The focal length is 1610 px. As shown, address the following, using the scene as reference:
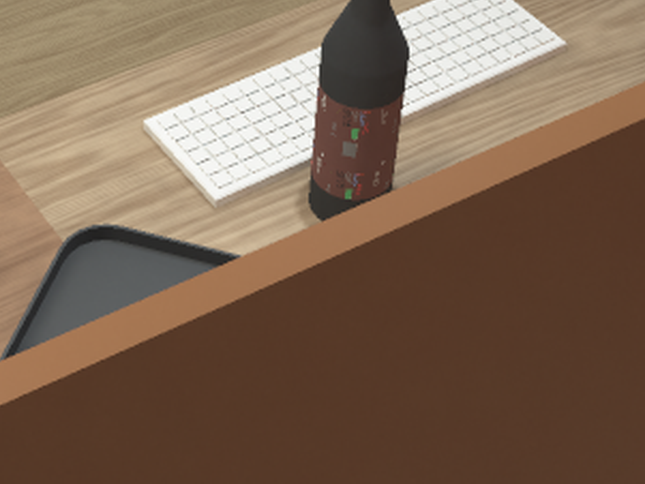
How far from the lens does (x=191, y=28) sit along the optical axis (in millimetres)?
2864

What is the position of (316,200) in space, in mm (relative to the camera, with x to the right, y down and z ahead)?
(-6, -39, 1495)

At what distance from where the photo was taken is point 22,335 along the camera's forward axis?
4.508 feet

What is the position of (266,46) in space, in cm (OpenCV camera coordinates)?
(-5.7, -20.4, 167.5)

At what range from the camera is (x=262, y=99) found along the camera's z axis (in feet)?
5.220

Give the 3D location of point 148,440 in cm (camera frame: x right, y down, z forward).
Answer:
(-7.6, 8.7, 70.9)

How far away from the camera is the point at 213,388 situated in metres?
0.712

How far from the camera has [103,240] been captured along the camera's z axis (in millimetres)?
1464

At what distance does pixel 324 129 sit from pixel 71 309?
27.3 centimetres

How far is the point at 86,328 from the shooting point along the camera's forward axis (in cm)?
66.2

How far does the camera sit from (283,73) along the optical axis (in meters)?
1.620

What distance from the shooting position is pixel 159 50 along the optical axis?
2818mm

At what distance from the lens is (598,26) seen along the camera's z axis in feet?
5.678
